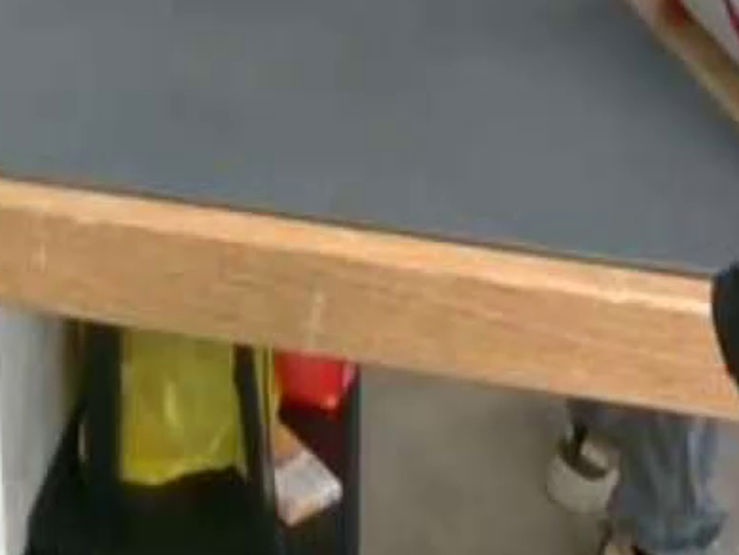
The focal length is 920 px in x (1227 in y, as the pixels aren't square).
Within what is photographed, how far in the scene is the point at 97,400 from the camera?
128.3 centimetres

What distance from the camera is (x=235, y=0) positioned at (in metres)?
0.369

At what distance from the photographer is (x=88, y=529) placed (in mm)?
1244

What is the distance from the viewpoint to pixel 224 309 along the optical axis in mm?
224

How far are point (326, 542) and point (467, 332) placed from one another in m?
1.136

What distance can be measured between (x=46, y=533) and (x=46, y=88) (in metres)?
1.052

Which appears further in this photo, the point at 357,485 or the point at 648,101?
the point at 357,485

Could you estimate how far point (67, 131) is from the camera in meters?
0.254

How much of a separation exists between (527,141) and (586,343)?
76 mm

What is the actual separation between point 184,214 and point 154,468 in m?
1.168

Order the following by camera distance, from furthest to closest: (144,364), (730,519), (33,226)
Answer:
(144,364) > (730,519) > (33,226)

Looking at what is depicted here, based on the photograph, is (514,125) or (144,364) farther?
(144,364)

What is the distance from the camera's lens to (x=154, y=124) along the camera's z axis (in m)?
0.263

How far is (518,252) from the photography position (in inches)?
8.97

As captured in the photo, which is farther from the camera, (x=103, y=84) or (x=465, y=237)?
(x=103, y=84)

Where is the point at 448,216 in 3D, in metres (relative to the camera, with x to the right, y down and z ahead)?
(0.019, -0.012, 0.236)

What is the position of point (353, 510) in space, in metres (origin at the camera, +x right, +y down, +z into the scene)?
(-0.027, 0.259, 1.378)

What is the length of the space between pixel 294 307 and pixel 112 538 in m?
1.106

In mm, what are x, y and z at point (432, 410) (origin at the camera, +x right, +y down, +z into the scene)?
(110, 179, 1686)

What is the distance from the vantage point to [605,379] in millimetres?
224

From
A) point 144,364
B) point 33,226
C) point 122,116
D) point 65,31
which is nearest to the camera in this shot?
point 33,226

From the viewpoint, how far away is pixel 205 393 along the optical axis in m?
1.320

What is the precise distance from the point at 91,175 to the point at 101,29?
10.5cm
